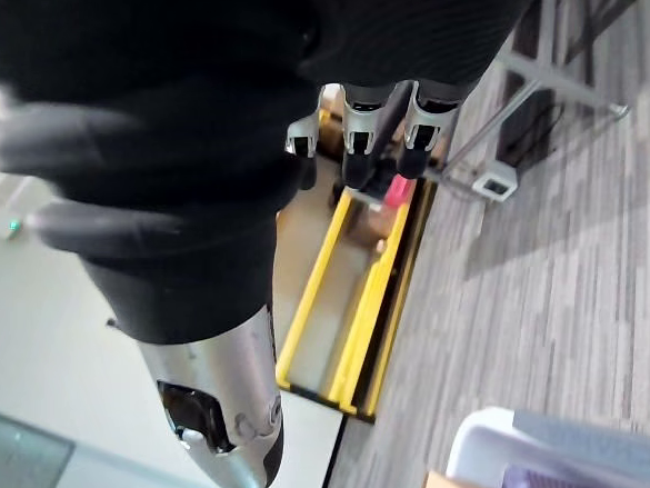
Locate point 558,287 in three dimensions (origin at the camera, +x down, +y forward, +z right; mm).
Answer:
(128, 1012, 687)

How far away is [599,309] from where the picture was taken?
86.4 cm

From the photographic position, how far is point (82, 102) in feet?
0.160

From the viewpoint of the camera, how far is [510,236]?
1348mm

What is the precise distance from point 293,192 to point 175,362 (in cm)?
5.7

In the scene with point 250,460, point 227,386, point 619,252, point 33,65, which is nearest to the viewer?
point 33,65

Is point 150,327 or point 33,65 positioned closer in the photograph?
point 33,65

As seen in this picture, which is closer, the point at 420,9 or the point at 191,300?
the point at 420,9

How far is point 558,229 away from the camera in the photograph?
1115 mm

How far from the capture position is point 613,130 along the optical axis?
1053 millimetres

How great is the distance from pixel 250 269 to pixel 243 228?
0.014 meters

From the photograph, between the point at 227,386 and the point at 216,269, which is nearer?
the point at 216,269

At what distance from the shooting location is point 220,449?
0.108 meters

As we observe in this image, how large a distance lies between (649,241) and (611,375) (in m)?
0.325

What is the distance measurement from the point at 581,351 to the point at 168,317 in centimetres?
106.8

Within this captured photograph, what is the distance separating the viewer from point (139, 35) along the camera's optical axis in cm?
4.4

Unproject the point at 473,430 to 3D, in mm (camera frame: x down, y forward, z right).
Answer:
(212, 383, 169)

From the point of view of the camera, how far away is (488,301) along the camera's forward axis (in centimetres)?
131.1

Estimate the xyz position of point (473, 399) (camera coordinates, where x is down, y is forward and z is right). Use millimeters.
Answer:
(534, 1163, 511)

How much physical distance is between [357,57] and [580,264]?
3.830 ft

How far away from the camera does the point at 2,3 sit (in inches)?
1.51

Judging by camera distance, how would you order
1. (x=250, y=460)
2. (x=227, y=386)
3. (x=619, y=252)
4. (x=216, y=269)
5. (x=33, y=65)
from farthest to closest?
(x=619, y=252)
(x=250, y=460)
(x=227, y=386)
(x=216, y=269)
(x=33, y=65)

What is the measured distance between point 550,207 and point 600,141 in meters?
0.237
